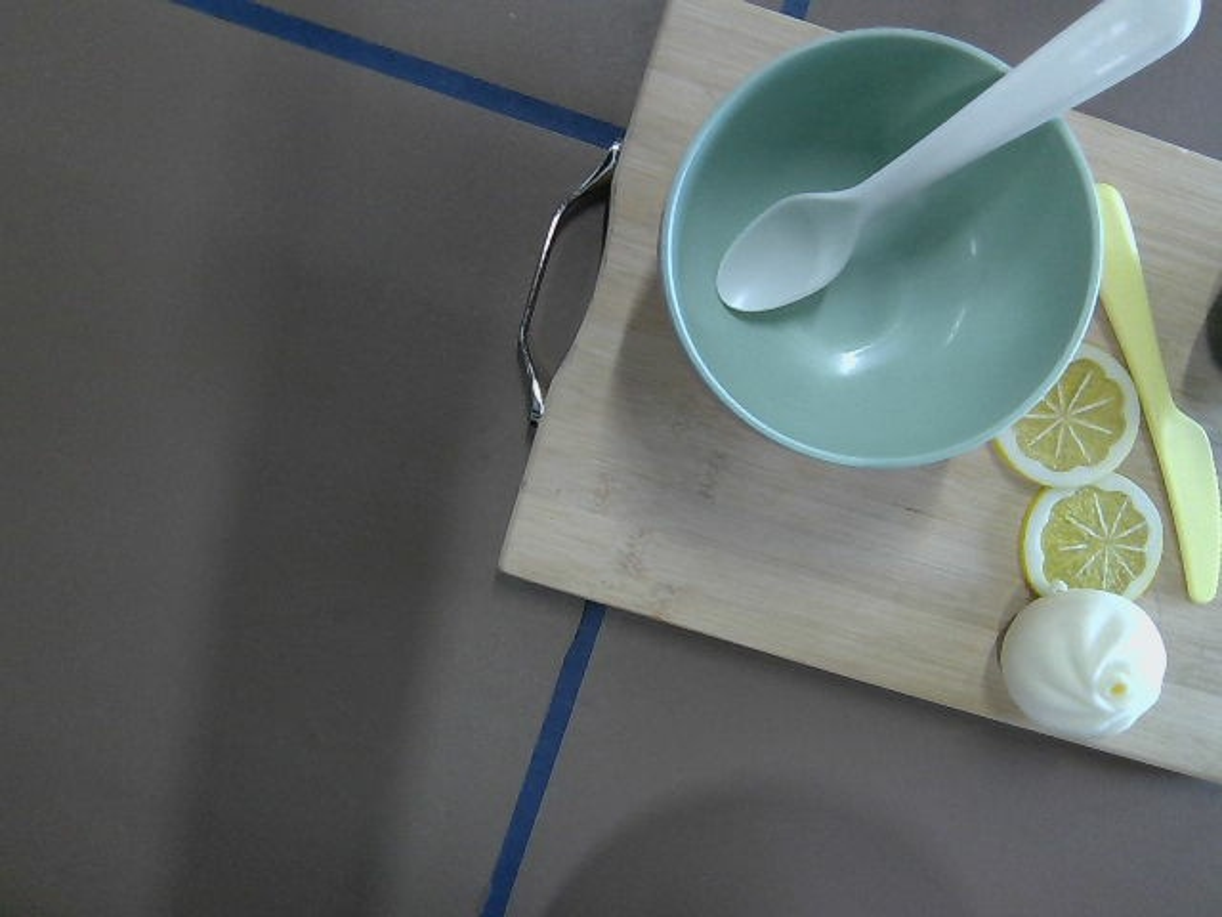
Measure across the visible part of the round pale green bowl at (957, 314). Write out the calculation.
Actual size ≈ 13.5 cm
Edges: (728, 97), (1034, 403)
Size in the image = √((1034 − 728)² + (403 − 97)²) = 433 px
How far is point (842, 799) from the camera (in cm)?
37.2
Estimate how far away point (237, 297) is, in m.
0.349
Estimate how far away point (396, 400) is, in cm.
35.4
